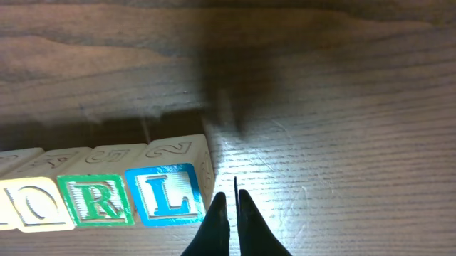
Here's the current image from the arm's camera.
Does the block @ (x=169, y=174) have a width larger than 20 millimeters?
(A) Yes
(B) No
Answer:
(A) Yes
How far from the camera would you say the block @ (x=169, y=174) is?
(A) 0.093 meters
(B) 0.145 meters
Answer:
(A) 0.093 meters
